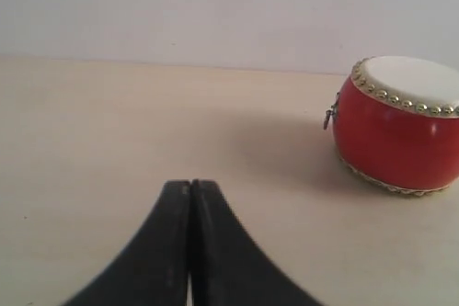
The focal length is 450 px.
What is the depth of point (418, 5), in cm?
66.2
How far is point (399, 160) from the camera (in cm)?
42.7
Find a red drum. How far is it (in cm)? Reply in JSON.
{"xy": [409, 123], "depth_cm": 41.1}
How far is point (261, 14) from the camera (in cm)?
67.1
